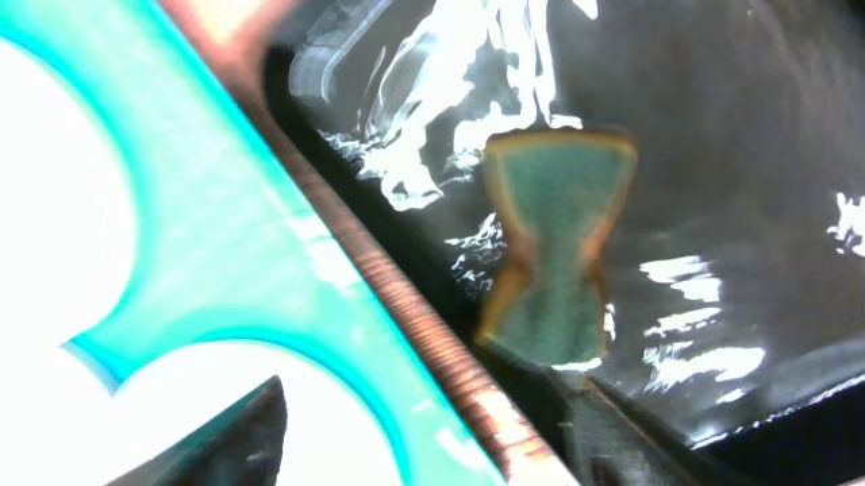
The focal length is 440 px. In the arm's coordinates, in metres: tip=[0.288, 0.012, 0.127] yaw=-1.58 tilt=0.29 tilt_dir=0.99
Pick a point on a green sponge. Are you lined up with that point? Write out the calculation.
Green sponge: at (554, 257)
Going straight down, the gripper lands at: (491, 249)
Gap right in the image ≈ 0.028 m
Gap up in the image ≈ 0.000 m
Image right, in the arm's axes = (cos(yaw), sin(yaw)) = (cos(-1.58), sin(-1.58)) = (-0.009, -1.000)
Image up, in the arm's axes = (-sin(yaw), cos(yaw)) = (1.000, -0.009)
Move = gap right × image right + gap up × image up = 0.028 × (-0.009, -1.000) + 0.000 × (1.000, -0.009) = (0.000, -0.028) m
New position = tip + move = (0.288, 0.012) + (0.000, -0.028) = (0.288, -0.016) m
Length of the move = √(0.000² + (-0.028)²) = 0.028 m
Lined up (within 0.02 m)? 0.028 ≥ 0.02, so no
